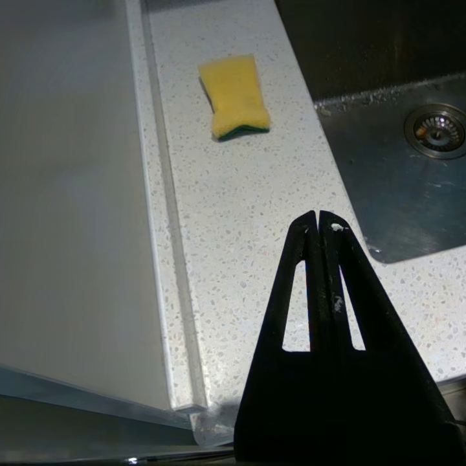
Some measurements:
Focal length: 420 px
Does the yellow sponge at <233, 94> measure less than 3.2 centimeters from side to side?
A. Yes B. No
B.
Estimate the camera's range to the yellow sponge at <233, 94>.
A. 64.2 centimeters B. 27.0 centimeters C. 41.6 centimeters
C.
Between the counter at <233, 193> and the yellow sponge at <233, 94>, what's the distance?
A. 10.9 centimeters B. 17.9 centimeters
A.
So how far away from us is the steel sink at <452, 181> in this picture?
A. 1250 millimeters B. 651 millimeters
B.
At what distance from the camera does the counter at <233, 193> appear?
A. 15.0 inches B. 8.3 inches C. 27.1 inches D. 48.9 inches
A.
